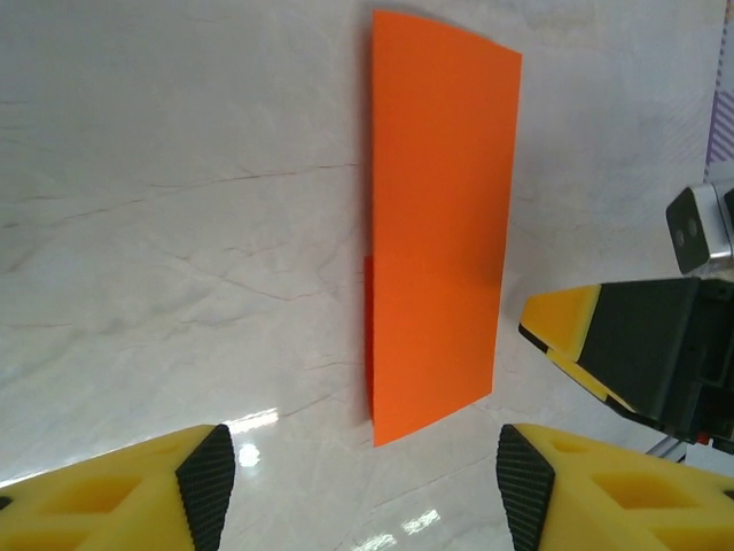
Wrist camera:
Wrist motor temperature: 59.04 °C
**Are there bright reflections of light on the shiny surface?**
Yes, there are.

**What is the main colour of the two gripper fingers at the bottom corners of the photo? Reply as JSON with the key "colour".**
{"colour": "yellow"}

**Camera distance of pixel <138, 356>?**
5.9 in

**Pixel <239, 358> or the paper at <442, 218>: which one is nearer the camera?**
pixel <239, 358>

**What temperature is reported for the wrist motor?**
The wrist motor temperature is reported as 59.04 °C.

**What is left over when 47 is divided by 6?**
A remainder of 5

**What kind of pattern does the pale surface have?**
It has a marble-like pattern with thin, darker veins.

